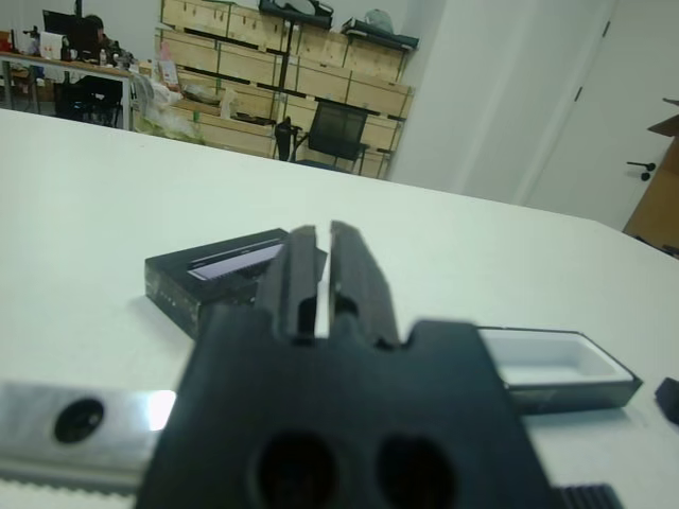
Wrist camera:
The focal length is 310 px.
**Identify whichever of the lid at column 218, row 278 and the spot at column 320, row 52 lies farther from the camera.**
The more distant is the spot at column 320, row 52.

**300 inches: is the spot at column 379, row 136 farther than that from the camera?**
No

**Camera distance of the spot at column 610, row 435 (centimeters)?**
Maybe 17.1 centimeters.

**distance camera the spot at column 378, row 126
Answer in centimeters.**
Somewhere near 299.9 centimeters.

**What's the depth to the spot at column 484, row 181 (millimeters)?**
3020 millimeters.

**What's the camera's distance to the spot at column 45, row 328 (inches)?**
Close to 6.1 inches.

